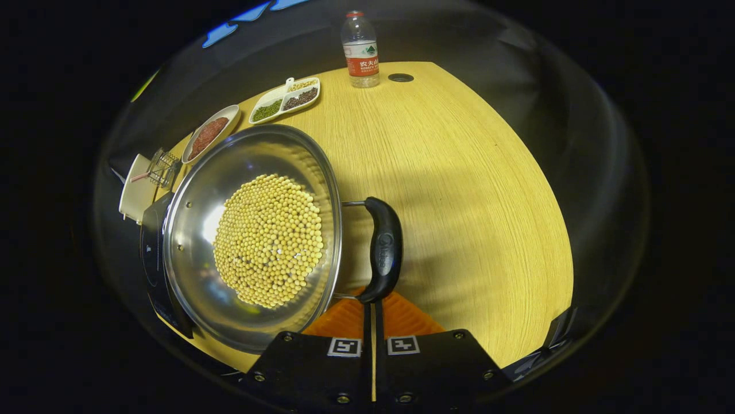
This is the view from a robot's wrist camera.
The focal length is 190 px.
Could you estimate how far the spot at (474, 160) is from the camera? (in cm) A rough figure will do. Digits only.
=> 19
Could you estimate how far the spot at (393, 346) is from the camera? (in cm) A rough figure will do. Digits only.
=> 6
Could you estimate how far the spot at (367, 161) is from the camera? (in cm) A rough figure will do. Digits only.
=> 21
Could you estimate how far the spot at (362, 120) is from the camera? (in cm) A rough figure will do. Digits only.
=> 24
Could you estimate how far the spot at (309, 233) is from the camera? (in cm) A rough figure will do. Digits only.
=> 19
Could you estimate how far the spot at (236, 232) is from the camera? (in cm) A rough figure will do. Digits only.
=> 20
